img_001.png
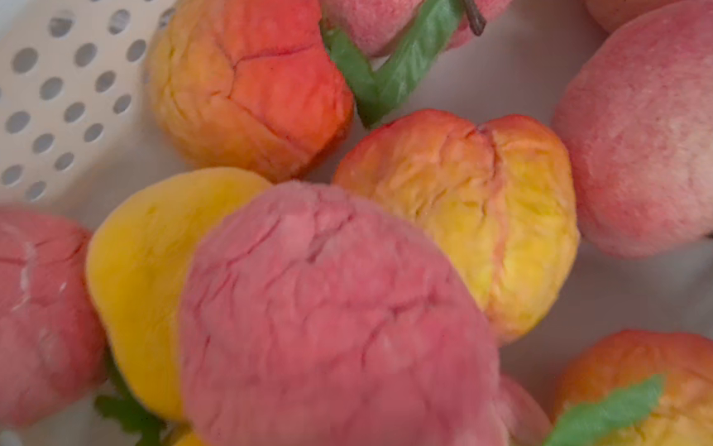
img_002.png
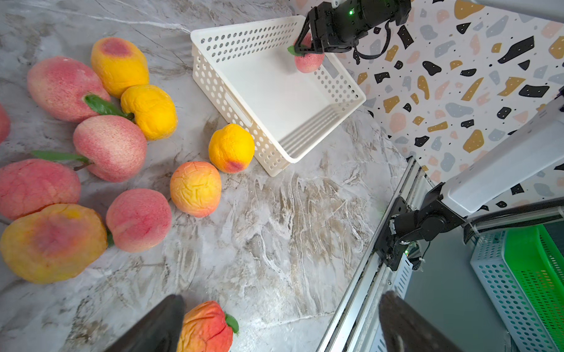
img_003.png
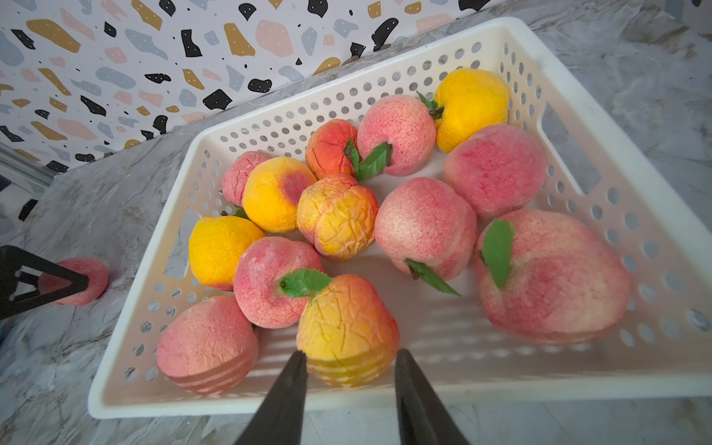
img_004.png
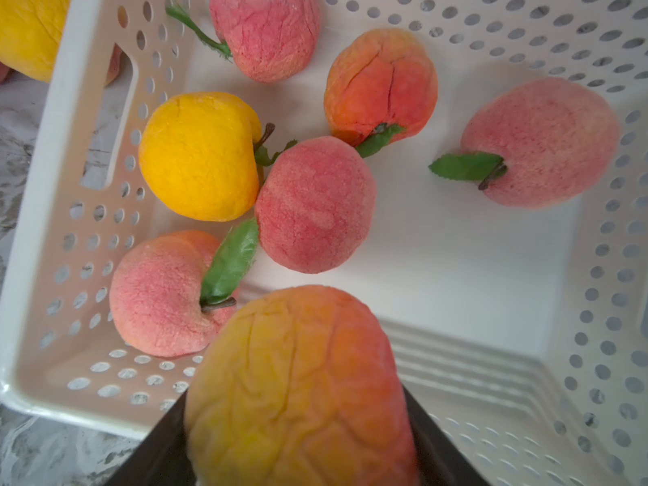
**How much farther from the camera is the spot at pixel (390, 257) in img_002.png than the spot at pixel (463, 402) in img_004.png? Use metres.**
0.241 m

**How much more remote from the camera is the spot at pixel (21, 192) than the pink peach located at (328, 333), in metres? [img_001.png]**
~0.082 m

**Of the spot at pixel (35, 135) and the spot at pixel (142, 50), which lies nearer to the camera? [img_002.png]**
the spot at pixel (35, 135)

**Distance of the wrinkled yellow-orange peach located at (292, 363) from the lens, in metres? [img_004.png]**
~0.068 m

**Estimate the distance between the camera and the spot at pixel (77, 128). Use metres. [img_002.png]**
~0.226 m

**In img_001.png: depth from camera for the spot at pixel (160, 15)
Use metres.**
~0.181 m

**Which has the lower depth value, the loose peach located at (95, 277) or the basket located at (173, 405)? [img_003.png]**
the basket

